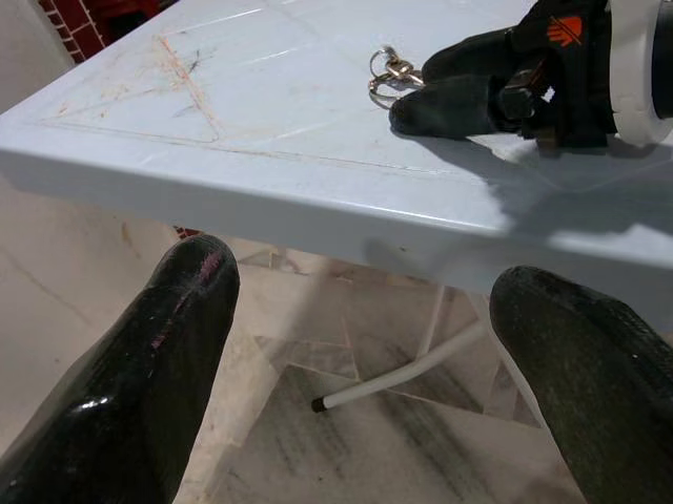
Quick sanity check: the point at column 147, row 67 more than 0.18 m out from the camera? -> yes
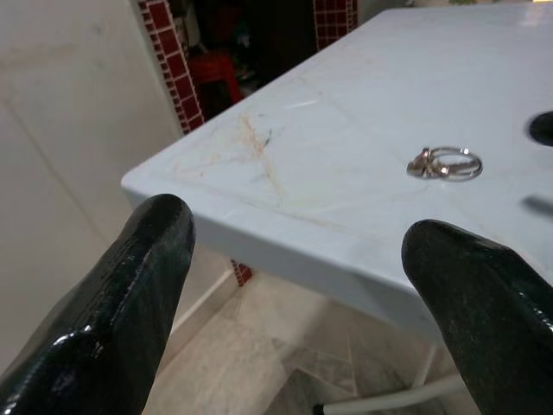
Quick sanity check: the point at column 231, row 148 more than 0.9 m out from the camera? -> no
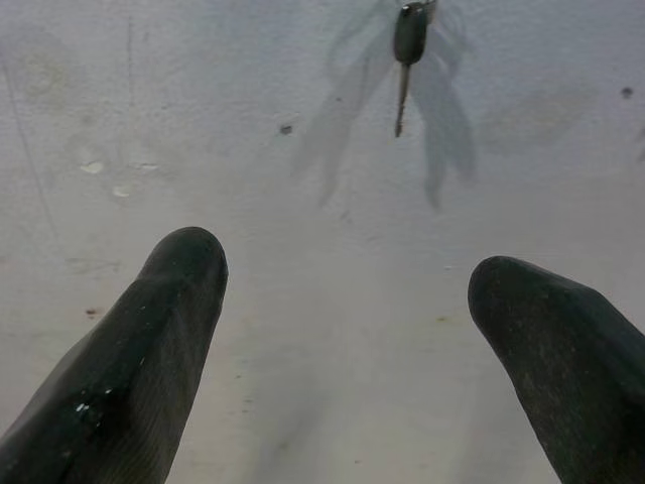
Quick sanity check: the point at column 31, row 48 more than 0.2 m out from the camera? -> yes
